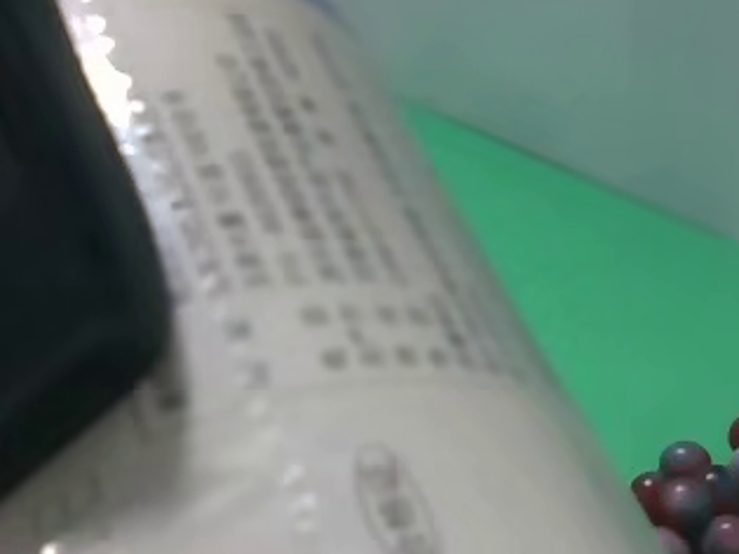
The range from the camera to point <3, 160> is 0.095 meters.
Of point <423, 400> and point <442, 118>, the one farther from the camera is point <442, 118>.
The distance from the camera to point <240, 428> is 0.089 meters.
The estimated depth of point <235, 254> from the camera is 0.099 meters.
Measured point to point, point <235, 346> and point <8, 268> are 0.016 meters apart.
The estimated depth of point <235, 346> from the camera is 0.093 meters.
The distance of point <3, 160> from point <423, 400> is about 0.032 meters.
